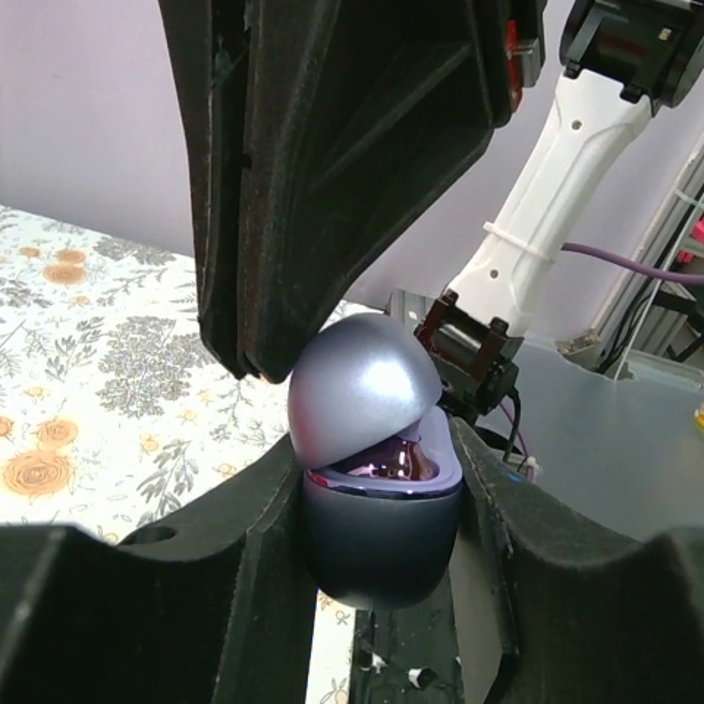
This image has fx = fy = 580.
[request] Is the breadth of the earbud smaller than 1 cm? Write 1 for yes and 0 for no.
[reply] 0
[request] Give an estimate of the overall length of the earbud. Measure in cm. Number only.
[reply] 5.3
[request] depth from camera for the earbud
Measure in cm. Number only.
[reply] 9.5
